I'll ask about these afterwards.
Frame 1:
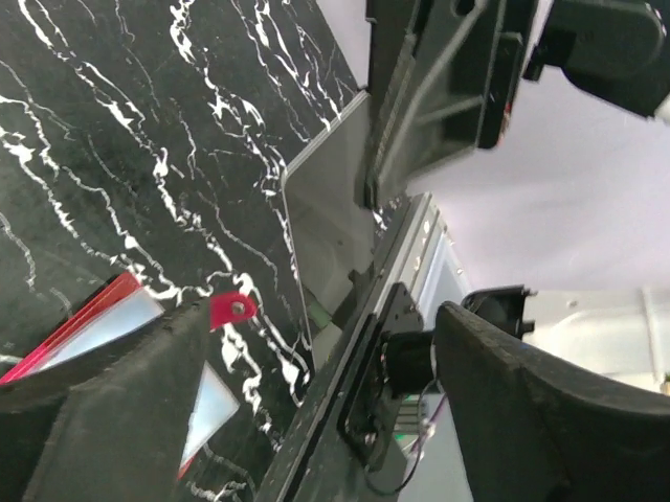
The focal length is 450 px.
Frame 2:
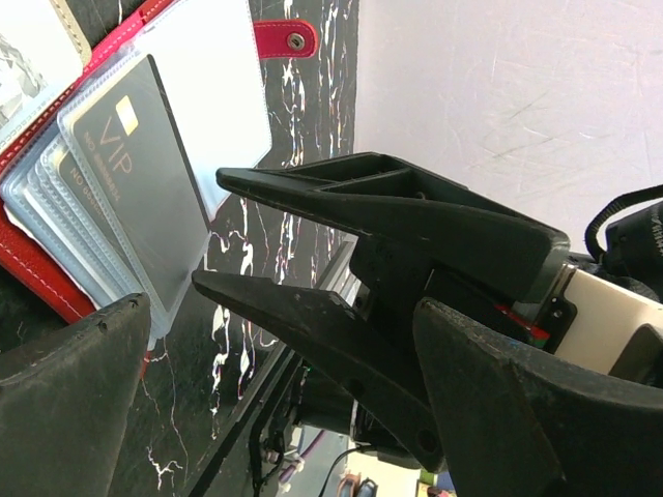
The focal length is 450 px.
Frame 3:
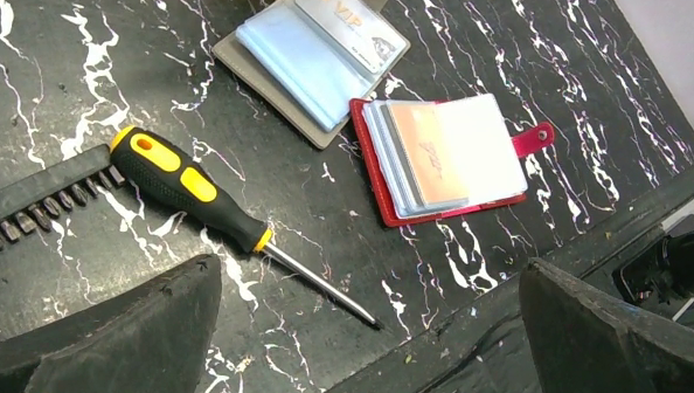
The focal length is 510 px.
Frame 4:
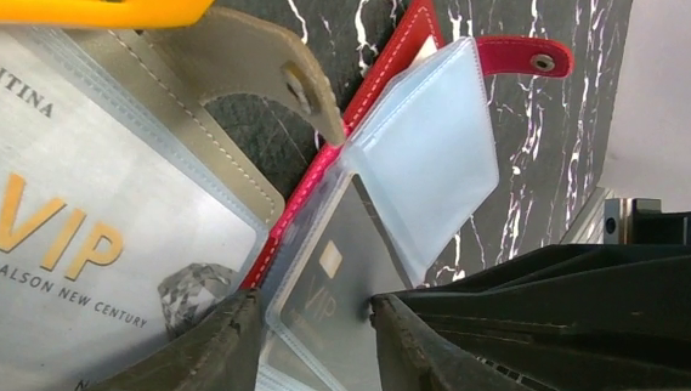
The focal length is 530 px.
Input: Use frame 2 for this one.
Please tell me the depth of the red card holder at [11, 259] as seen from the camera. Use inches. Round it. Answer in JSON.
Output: {"answer_in": 5}
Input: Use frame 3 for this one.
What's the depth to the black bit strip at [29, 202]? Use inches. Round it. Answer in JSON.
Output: {"answer_in": 11}
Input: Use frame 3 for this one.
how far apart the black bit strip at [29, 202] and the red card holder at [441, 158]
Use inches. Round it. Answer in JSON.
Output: {"answer_in": 11}
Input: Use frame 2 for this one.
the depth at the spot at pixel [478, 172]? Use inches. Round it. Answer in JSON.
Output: {"answer_in": 23}
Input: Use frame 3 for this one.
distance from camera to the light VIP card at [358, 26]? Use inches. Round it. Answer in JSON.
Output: {"answer_in": 17}
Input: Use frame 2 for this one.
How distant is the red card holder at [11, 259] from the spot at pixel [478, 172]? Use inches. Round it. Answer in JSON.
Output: {"answer_in": 22}
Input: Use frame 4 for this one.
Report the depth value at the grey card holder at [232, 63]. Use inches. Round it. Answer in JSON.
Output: {"answer_in": 4}
